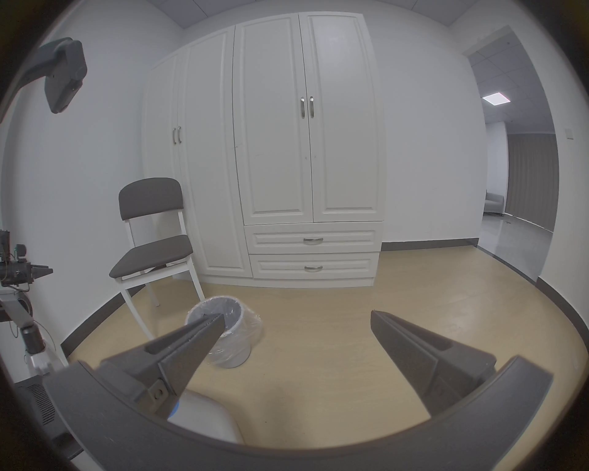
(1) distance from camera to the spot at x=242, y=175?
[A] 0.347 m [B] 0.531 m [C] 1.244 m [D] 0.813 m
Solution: [D] 0.813 m
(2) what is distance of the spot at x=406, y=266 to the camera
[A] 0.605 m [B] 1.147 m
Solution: [B] 1.147 m
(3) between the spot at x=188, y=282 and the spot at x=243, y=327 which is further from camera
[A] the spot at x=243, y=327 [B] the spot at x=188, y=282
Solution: [B] the spot at x=188, y=282
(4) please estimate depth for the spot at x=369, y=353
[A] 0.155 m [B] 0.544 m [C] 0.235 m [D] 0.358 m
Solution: [B] 0.544 m
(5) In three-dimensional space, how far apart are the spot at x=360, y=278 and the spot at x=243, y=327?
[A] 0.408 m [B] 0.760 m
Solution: [B] 0.760 m
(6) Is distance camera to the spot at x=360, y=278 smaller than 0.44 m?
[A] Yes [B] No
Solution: [B] No
